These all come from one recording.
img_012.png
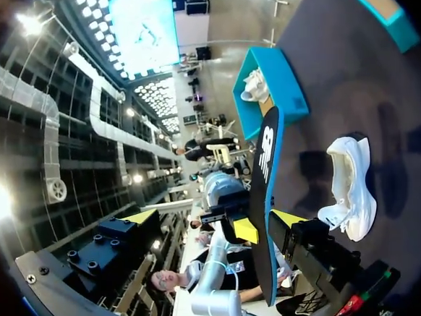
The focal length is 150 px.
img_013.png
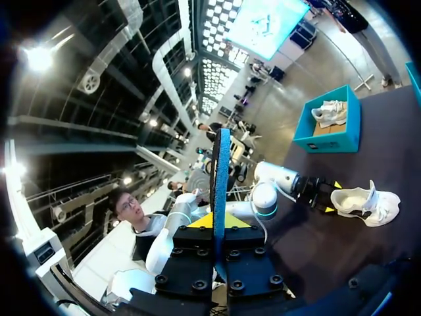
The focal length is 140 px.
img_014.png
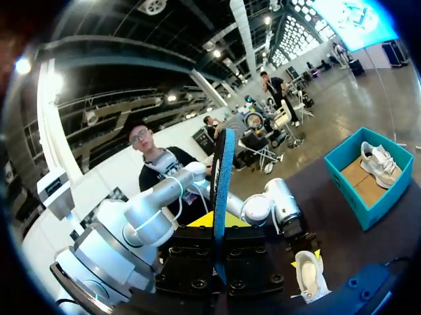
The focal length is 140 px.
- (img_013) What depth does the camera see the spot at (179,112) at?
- roughly 7194 millimeters
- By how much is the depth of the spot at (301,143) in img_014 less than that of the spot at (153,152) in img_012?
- 4911 millimeters
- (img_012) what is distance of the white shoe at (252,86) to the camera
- roughly 601 millimeters
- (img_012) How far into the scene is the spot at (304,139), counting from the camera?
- roughly 499 millimeters
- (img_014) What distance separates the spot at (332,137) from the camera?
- roughly 1866 millimeters
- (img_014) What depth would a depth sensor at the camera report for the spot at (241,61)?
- roughly 5888 millimeters
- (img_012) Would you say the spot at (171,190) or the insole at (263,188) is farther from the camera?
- the spot at (171,190)
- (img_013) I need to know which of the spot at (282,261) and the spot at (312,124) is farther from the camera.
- the spot at (312,124)
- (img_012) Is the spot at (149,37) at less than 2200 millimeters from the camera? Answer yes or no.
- yes
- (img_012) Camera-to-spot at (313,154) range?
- roughly 461 millimeters
